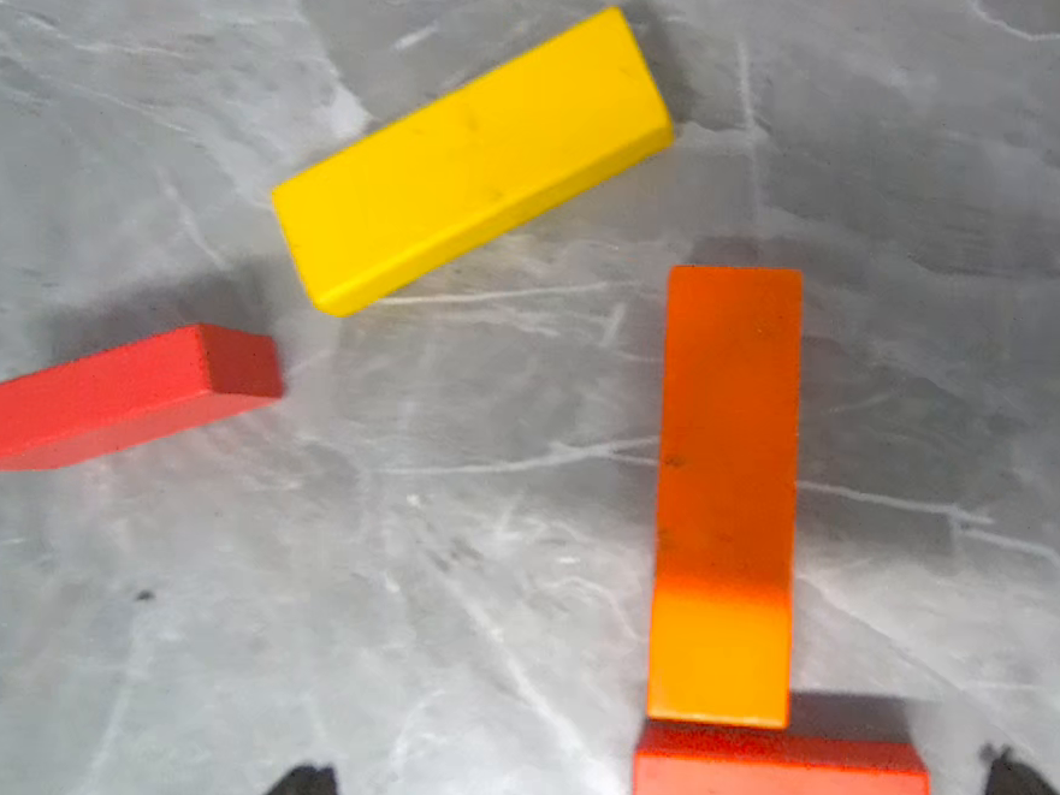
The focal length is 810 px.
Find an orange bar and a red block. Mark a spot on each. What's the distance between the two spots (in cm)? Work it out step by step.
Orange bar: at (732, 325), depth ~ 17.5 cm
Red block: at (194, 375), depth ~ 16.9 cm
Difference across the image ~ 11.4 cm
Depth difference = 17.5 - 16.9 = 0.6 cm
Straight-line distance = sqrt(difference across the image**2 + depth difference**2) = sqrt(11.4**2 + 0.6**2) = 11.4 cm
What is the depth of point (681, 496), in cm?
17.2
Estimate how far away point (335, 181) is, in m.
0.187
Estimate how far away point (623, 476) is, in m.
0.188
